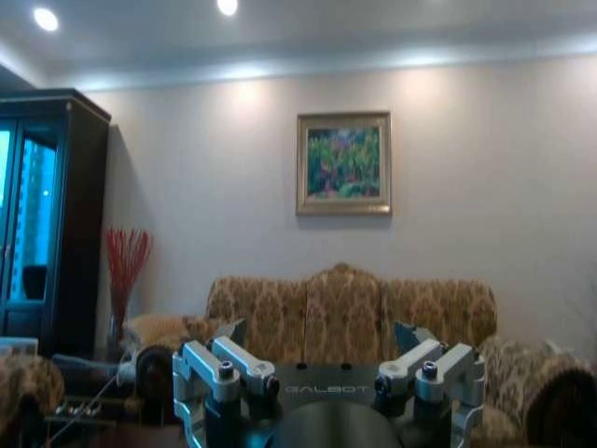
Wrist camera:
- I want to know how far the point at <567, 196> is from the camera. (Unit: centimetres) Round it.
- 225 centimetres
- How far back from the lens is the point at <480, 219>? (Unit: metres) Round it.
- 2.32 metres
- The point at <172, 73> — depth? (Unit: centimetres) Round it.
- 280 centimetres
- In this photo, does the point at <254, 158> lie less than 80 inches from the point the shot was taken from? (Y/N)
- N
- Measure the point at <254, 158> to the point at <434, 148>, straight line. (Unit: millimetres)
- 1490 millimetres
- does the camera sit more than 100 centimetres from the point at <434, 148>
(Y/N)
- Y
